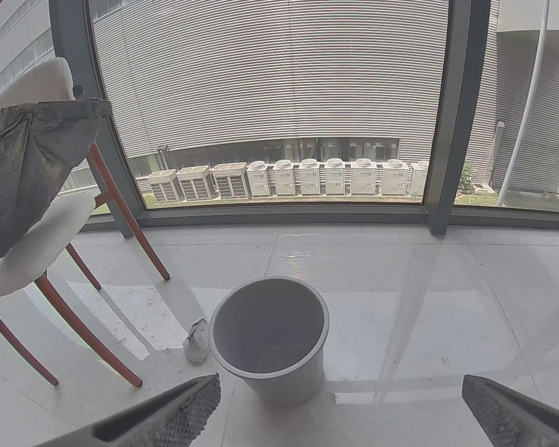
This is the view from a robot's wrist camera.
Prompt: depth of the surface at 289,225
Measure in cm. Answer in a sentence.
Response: The estimated depth of the surface at 289,225 from the camera is 111.3cm.

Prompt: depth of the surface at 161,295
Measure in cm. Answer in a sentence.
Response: The estimated depth of the surface at 161,295 from the camera is 89.1cm.

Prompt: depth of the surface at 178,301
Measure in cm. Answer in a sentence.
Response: The estimated depth of the surface at 178,301 from the camera is 85.2cm.

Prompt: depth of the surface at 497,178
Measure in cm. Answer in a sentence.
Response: The estimated depth of the surface at 497,178 from the camera is 84.2cm.

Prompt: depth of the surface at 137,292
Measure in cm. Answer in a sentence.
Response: The estimated depth of the surface at 137,292 from the camera is 92.1cm.

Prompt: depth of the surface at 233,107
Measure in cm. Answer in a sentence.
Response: The estimated depth of the surface at 233,107 from the camera is 97.2cm.

